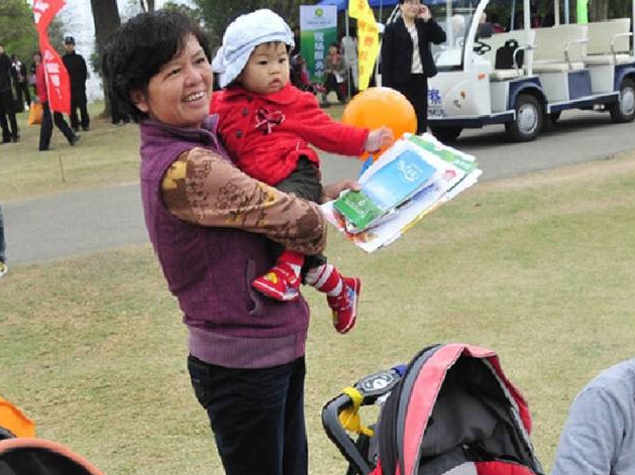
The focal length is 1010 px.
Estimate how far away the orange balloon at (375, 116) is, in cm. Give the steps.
Endpoints: (345, 107), (417, 129)
True size ≈ 25.8 cm
Size in the image = √((417 - 345)² + (129 - 107)²) = 75 px
Depth = focal length · true size / size in the image = 1010 · 25.8 / 75 = 347.4 cm
